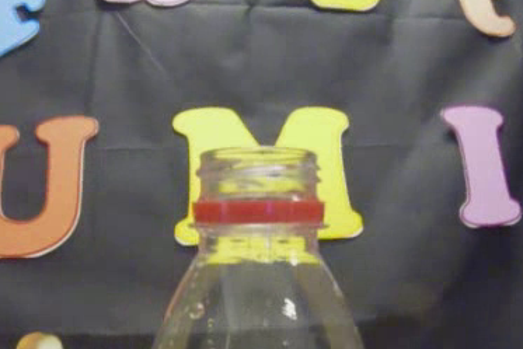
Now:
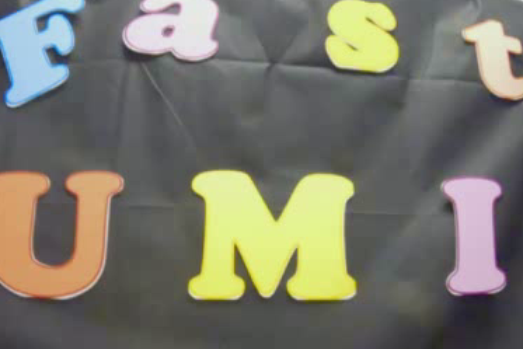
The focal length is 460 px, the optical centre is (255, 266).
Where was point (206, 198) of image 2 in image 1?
[189, 136]
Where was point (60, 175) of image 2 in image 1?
[31, 125]
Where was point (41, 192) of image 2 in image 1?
[10, 144]
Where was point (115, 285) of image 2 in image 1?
[93, 236]
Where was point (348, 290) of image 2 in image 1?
[354, 227]
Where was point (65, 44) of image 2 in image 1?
[35, 1]
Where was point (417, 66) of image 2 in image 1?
[399, 7]
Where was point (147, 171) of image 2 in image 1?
[125, 114]
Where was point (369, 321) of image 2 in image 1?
[381, 261]
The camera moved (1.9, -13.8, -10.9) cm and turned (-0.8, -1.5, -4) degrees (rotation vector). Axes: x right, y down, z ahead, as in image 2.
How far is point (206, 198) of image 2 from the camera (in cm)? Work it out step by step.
Same point in image 1: (189, 136)
Lens distortion: too large to triangulate
Estimated depth ≈ 93.3 cm
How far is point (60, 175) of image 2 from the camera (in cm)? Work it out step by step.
Same point in image 1: (31, 125)
Lens distortion: too large to triangulate
Estimated depth ≈ 90.9 cm
